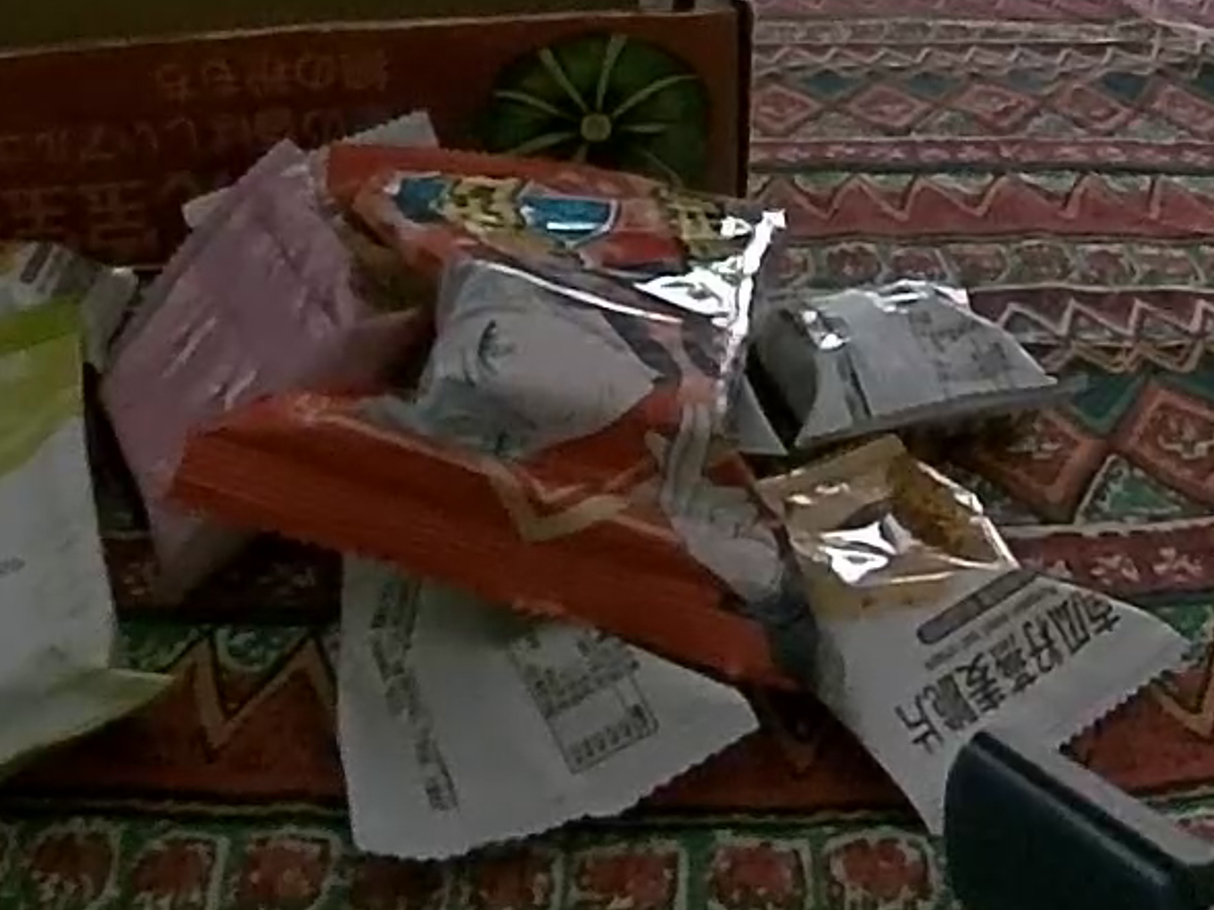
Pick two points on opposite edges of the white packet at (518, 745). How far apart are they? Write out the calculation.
True size ≈ 3.7 cm
Opposite edges: (489, 844), (557, 621)
Size in the image = √((557 - 489)² + (844 - 621)²) = 233 px
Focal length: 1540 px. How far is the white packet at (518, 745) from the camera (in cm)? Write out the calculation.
Distance = focal length × true size / size in the image = 1540 × 3.7 / 233 = 24.5 cm
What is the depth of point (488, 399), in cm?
23.8
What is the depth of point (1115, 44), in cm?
54.2
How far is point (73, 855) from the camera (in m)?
0.23
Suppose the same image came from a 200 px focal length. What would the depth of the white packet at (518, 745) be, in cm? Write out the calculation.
Distance = focal length × true size / size in the image = 200 × 3.7 / 233 = 3.2 cm
